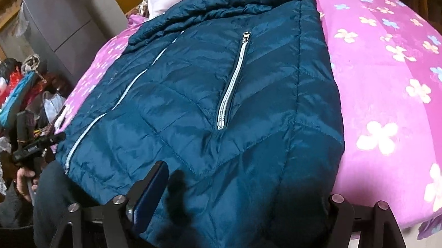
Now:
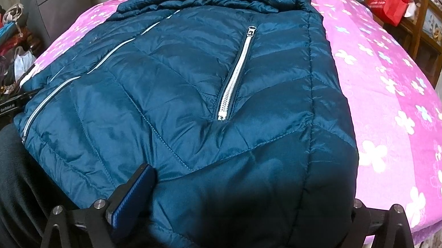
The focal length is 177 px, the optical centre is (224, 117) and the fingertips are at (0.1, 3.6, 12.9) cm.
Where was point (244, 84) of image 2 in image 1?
[238, 92]
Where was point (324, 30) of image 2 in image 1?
[318, 15]
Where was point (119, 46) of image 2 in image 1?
[135, 80]
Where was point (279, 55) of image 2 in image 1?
[270, 56]
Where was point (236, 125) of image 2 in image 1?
[230, 132]
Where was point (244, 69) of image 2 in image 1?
[239, 78]
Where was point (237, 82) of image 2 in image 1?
[232, 92]
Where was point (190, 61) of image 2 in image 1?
[193, 81]
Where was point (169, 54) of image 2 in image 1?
[176, 79]
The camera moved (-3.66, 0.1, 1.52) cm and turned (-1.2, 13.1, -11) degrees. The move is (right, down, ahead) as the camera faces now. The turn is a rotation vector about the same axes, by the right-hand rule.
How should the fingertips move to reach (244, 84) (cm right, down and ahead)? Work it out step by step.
Match in image 1: (238, 92)
Lens distortion: small
Corrected for the turn = (238, 92) rotated by (1.2, -13.1, 11) degrees = (202, 87)
Disparity in x = 202 - 244 = -42 px
Pixels from centre = 202 - 224 = -22 px
Depth = (focal length * move right - pixels from centre * move ahead) / disparity = (177 * (-3.66) - (-22) * 1.52) / (-42) = (-647.82 - (-33.44)) / (-42) = -614.38 / (-42) = 14.6 cm
Right of the camera = (x - centre x) * depth / focal length = (244 - 224) * 14.6 / 177 = 1.6 cm
Down from the camera = (y - centre y) * depth / focal length = (84 - 117) * 14.6 / 177 = -2.7 cm
From the fingertips = (right, down, depth) - fingertips = (1.6, -2.7, 14.6) - (0.1, 3.6, 12.9) = (1.5, -6.3, 1.7) cm
Between the fingers? no
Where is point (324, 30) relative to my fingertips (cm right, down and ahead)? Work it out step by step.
Match in image 1: (318, 15)
Lens distortion: too large to triangulate
Estimated depth: about 22.6 cm
Right of the camera: about 16.1 cm
Down from the camera: about -14.0 cm
From the fingertips = (right, down, depth) - fingertips = (16.1, -14.0, 22.6) - (0.1, 3.6, 12.9) = (16.0, -17.6, 9.7) cm
Between the fingers? no
